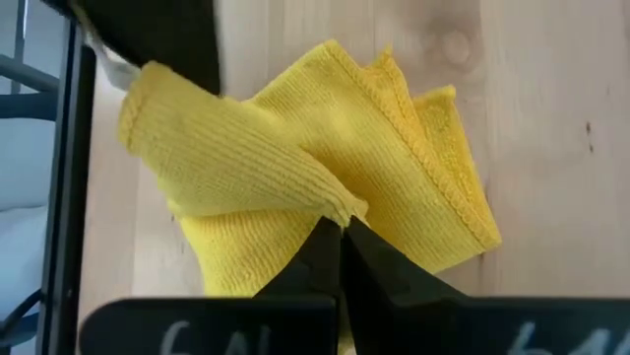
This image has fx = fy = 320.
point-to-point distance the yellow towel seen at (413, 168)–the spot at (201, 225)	8 centimetres
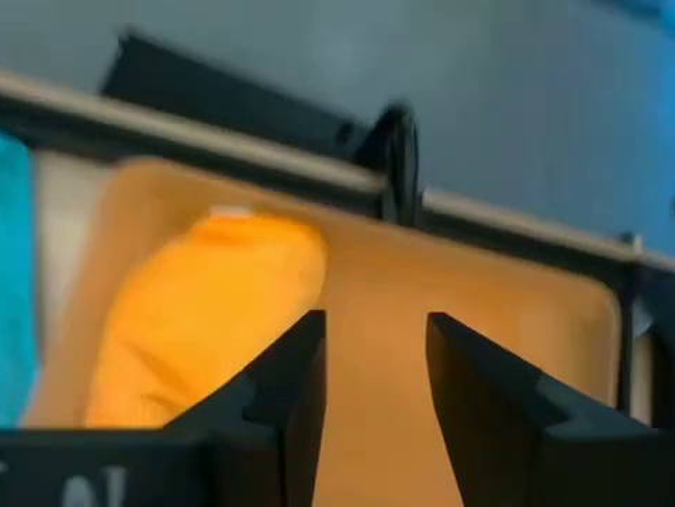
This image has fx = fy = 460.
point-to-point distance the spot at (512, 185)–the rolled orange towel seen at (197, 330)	84 centimetres
